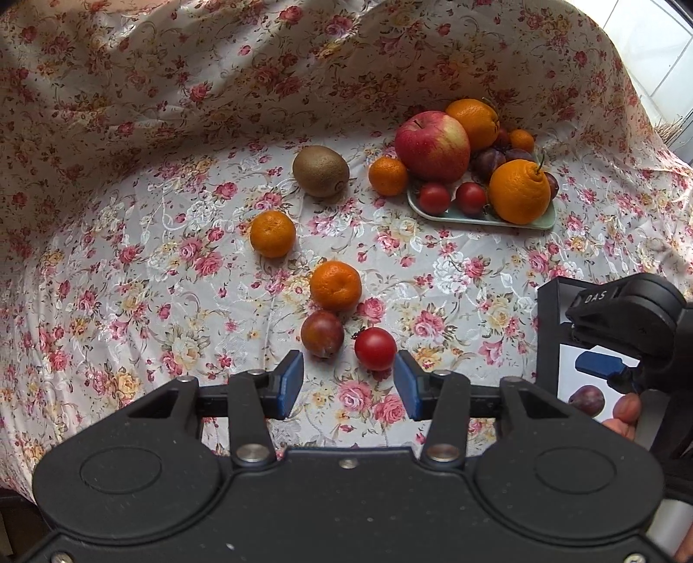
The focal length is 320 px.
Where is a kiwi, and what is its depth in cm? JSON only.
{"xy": [321, 173], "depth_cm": 29.6}
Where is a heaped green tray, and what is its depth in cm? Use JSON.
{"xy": [453, 215], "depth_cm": 32.6}
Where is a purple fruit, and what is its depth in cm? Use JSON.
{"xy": [588, 399], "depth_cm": 23.4}
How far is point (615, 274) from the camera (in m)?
0.308
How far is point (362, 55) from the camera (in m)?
0.283
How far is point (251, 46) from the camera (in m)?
0.261
